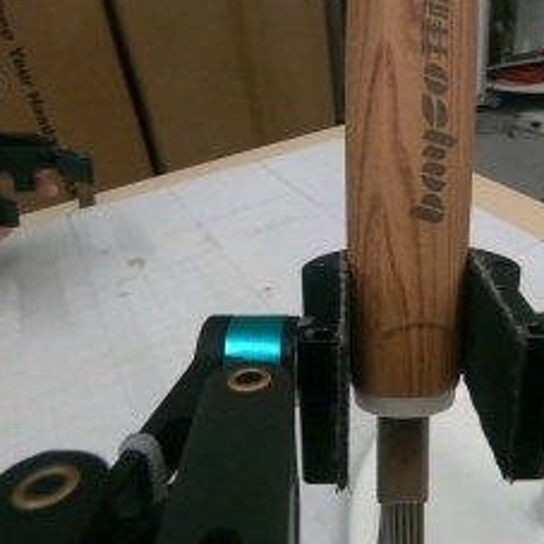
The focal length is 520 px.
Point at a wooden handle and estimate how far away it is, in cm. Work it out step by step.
Pixel: (410, 109)
Edges: (348, 192), (468, 192)
Span in the image = 468 - 348 = 120 px
True span ≈ 2.1 cm
Distance = focal length × true span / span in the image = 520 × 2.1 / 120 = 9.1 cm
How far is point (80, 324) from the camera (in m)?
0.446
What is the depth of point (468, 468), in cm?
28.3
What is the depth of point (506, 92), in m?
2.916
